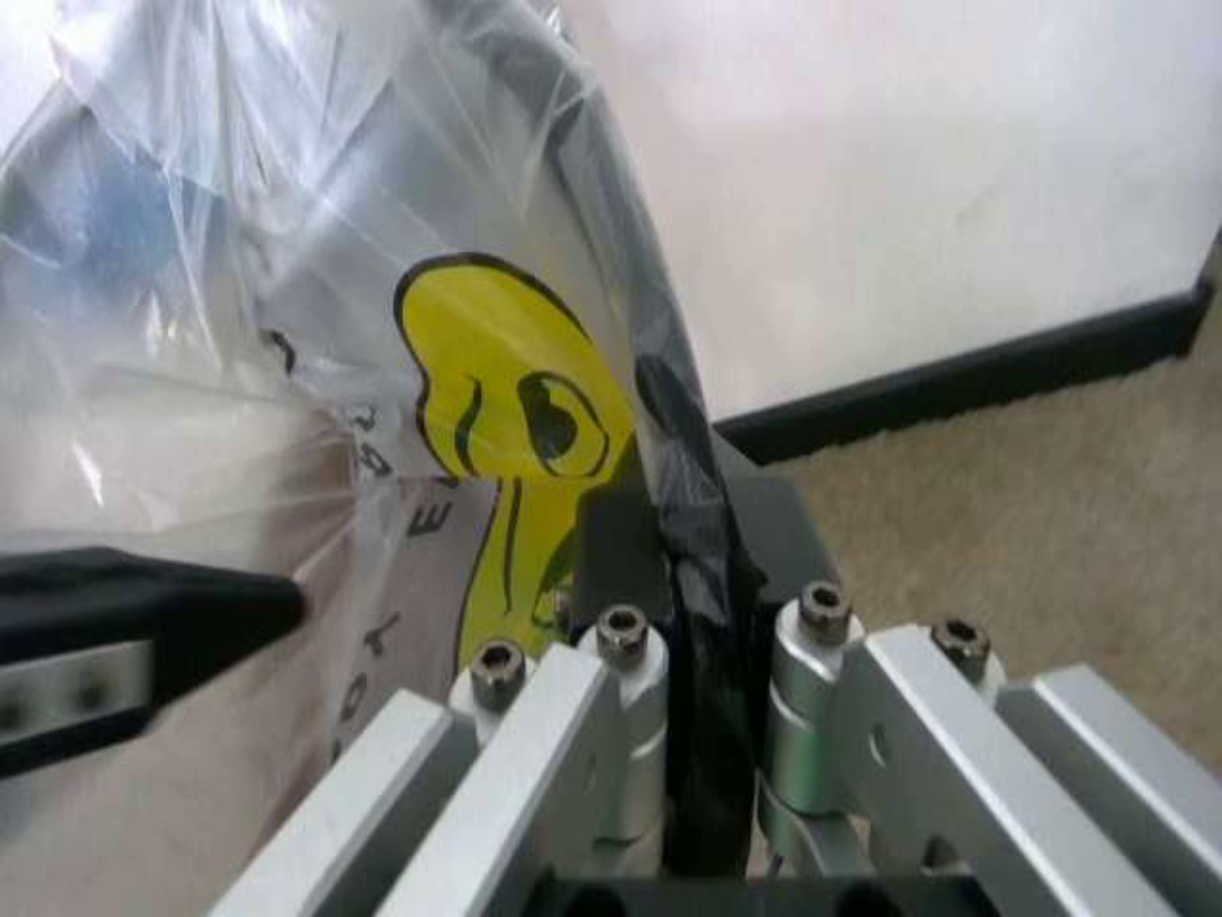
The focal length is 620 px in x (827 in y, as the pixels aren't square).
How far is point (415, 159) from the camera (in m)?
0.12
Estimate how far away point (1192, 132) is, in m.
0.39
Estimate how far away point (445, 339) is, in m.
0.13
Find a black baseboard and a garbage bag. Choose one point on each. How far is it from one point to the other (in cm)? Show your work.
Black baseboard: pixel (1131, 339), depth ≈ 48.4 cm
Garbage bag: pixel (340, 323), depth ≈ 14.2 cm
Gap across the image ≈ 48.2 cm
Depth gap = 48.4 - 14.2 = 34.2 cm
Straight-line distance = √(gap across the image² + depth gap²) = √(48.2² + 34.2²) = 59.1 cm
